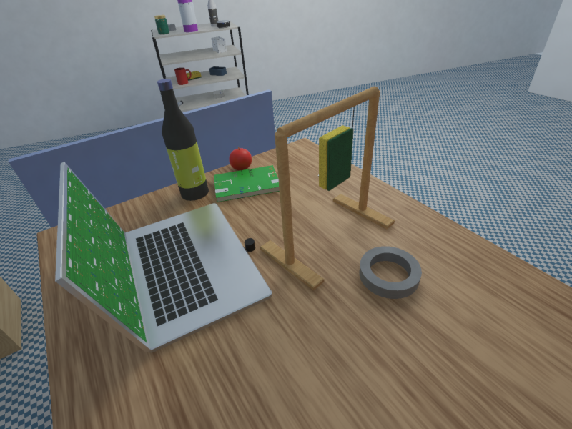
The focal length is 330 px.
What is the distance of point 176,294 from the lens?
24.52 inches

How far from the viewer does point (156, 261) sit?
696 millimetres

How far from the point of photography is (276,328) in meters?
0.569

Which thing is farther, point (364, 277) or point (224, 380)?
point (364, 277)

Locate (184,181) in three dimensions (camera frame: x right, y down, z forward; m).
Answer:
(-0.260, -0.086, 0.850)

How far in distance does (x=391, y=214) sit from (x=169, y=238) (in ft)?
1.716

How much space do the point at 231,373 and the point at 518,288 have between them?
53.1 cm

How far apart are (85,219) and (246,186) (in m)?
0.410

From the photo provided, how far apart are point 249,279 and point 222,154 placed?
2.400ft

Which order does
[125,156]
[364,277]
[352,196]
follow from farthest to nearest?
[125,156], [352,196], [364,277]

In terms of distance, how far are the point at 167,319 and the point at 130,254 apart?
0.697 ft

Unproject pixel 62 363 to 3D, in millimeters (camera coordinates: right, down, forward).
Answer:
(-367, 245, 541)

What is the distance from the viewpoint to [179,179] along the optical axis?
850 mm

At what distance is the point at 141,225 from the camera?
816 millimetres

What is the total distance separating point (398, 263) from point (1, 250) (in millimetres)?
2017

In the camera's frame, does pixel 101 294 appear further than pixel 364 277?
No

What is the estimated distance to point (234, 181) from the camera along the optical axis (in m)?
0.921

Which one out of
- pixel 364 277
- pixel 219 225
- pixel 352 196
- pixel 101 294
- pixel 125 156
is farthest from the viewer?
pixel 125 156

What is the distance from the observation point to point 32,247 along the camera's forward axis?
1731 mm

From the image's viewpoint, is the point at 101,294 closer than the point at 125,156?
Yes

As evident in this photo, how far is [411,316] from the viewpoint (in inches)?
22.53

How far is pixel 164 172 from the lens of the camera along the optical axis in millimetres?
1168

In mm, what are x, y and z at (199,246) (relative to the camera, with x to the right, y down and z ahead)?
(-191, 70, 727)
